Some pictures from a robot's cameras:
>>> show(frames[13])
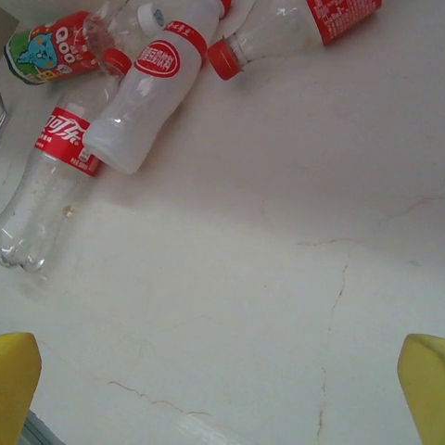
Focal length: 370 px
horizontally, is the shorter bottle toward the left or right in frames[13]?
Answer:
Left
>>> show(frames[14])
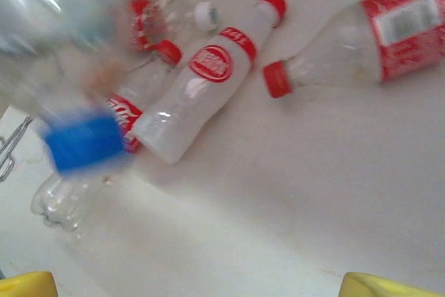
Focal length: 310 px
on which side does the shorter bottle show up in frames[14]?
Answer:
Right
